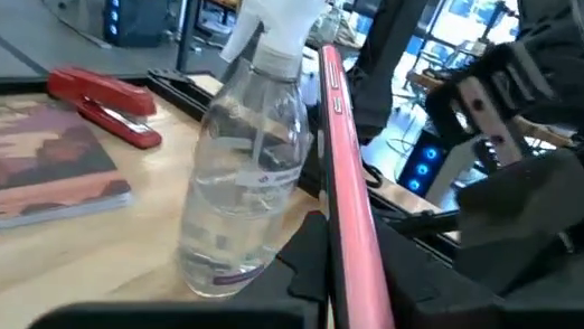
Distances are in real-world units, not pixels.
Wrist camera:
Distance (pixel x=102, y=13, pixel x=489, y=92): 403.8 cm
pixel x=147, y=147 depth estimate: 48.6 cm
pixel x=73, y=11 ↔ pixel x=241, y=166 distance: 423.8 cm
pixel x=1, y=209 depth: 32.1 cm
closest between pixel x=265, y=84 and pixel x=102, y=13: pixel x=265, y=84
